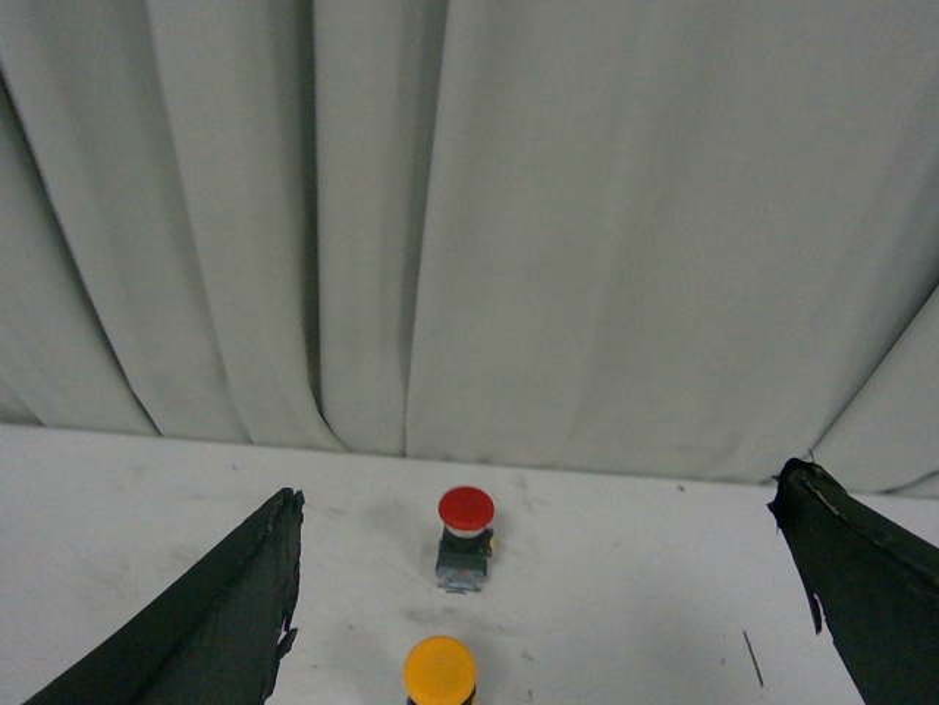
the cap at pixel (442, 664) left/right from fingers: 2.3 centimeters to the left
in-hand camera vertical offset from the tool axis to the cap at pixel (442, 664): 22.1 centimeters down
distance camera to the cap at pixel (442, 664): 30.4 centimeters
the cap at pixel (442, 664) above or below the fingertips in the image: below
